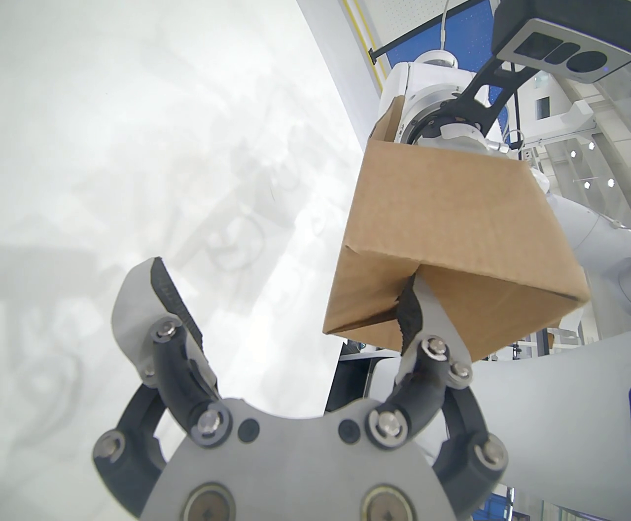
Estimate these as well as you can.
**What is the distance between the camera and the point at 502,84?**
Looks like 6.2 in.

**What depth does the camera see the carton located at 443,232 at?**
3.5 in or so.

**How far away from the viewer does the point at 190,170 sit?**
I'd say 9.4 in.

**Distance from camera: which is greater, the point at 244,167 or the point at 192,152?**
The point at 244,167, it's more distant.

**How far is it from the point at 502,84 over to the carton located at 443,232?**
The distance is about 6.5 in.

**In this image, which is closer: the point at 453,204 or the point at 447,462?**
The point at 447,462 is closest.

